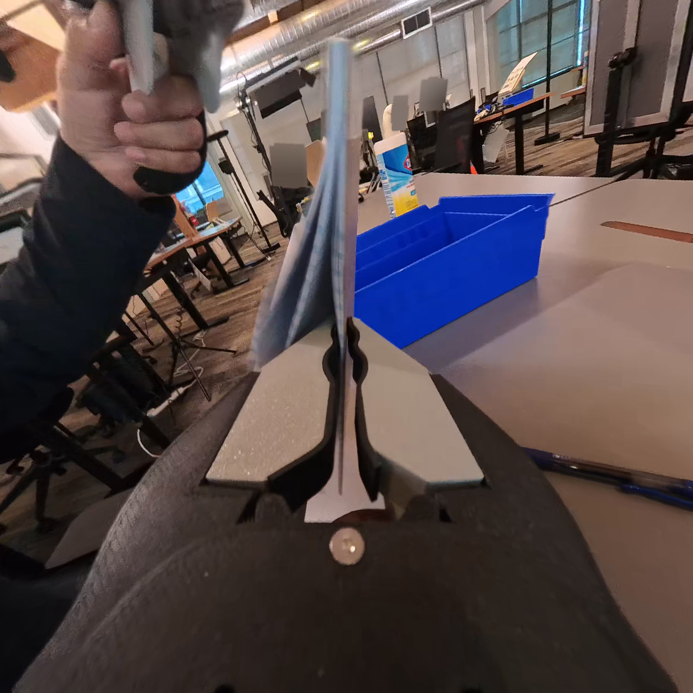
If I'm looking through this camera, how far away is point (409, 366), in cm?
9.9 cm
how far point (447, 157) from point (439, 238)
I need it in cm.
196.3 cm
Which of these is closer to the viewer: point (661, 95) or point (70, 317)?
Point (70, 317)
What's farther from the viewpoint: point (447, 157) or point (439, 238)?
Point (447, 157)
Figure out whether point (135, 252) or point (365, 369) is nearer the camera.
Point (365, 369)
